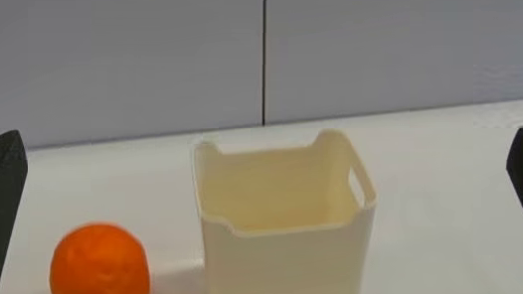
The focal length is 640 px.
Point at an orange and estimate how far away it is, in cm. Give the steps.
Position in the image: (99, 277)
Endpoints: (50, 283), (149, 273)
Size in pixels = sqrt((149 - 50)^2 + (283 - 273)^2) = 100 px
True size ≈ 7.1 cm
Depth = focal length * true size / size in pixels = 640 * 7.1 / 100 = 45.4 cm
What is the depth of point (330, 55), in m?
0.695
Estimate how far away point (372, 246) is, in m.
0.558
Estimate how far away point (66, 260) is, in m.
0.457
